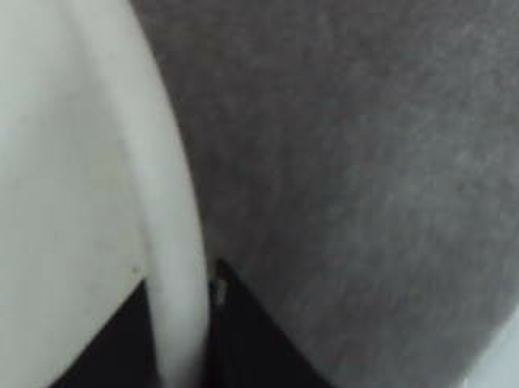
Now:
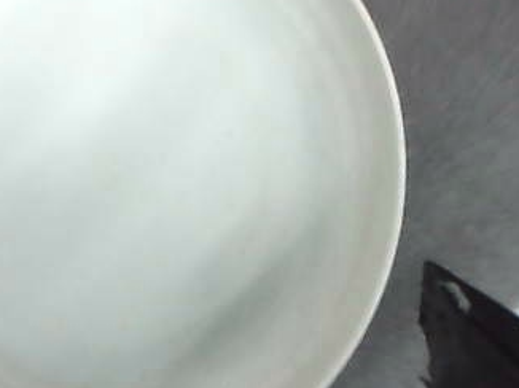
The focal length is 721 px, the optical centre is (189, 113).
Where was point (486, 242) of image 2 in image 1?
[490, 170]
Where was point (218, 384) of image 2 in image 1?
out of view
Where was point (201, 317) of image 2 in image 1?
hidden
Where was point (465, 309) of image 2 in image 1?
on the gripper
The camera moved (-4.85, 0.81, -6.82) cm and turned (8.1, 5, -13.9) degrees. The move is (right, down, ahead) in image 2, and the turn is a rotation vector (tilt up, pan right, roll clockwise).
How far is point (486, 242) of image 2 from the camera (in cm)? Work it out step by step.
Match in image 1: (490, 170)
Lens distortion: small
Corrected for the turn = (490, 170) rotated by (-8.1, -5, 13.9) degrees = (392, 334)
Disparity in x = 392 - 486 = -94 px
Pixels from centre = 392 - 189 = 203 px
Depth = (focal length * move right - pixels from centre * move ahead) / disparity = (721 * (-4.85) - 203 * (-6.82)) / (-94) = (-3496.85 - (-1384.46)) / (-94) = -2112.39 / (-94) = 22.5 cm
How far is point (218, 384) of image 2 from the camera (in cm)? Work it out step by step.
Match in image 1: out of view, so can't triangulate
Depth by eye ~ 23.4 cm
